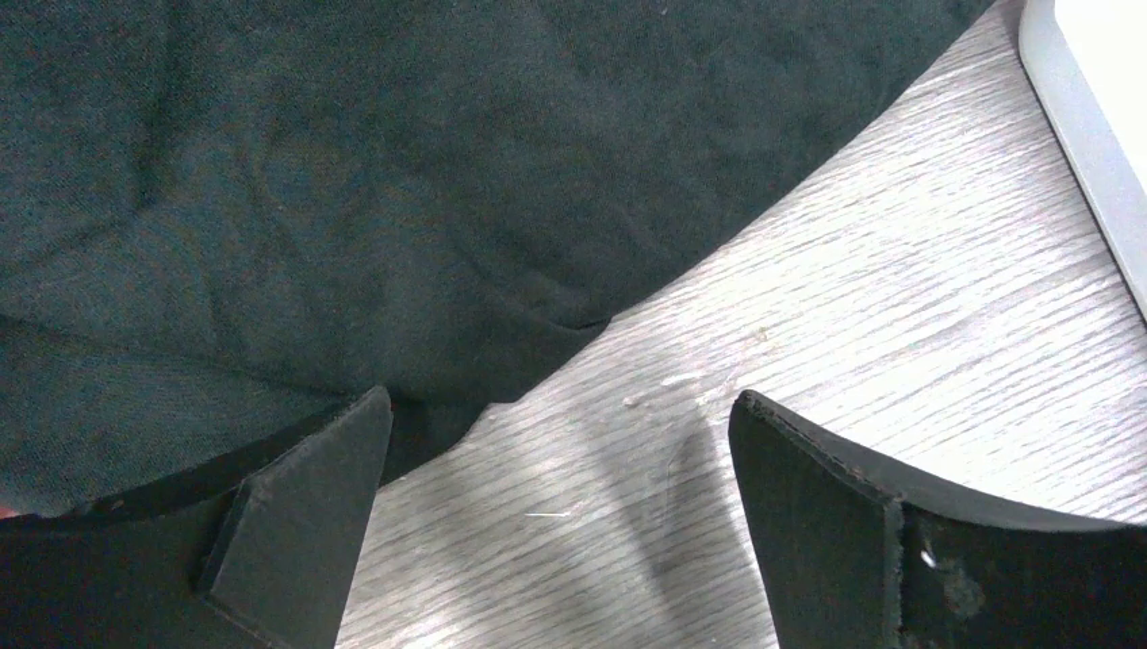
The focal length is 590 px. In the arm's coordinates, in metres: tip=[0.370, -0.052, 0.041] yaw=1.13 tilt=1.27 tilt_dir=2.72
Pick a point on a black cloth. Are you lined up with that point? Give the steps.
Black cloth: pixel (344, 196)
Where the gripper would land if it went straight down: (560, 428)
Error right in the picture ≈ -0.044 m
Error up in the picture ≈ 0.034 m
Picture right, in the arm's axes = (cos(yaw), sin(yaw)) = (cos(1.13), sin(1.13)) = (0.427, 0.904)
Picture up, in the arm's axes = (-sin(yaw), cos(yaw)) = (-0.904, 0.427)
Move = error right × picture right + error up × picture up = -0.044 × (0.427, 0.904) + 0.034 × (-0.904, 0.427) = (-0.050, -0.025) m
New position = tip + move = (0.370, -0.052) + (-0.050, -0.025) = (0.320, -0.077) m
Length of the move = √((-0.050)² + (-0.025)²) = 0.056 m
Lined up (within 0.02 m)? 0.056 ≥ 0.02, so no
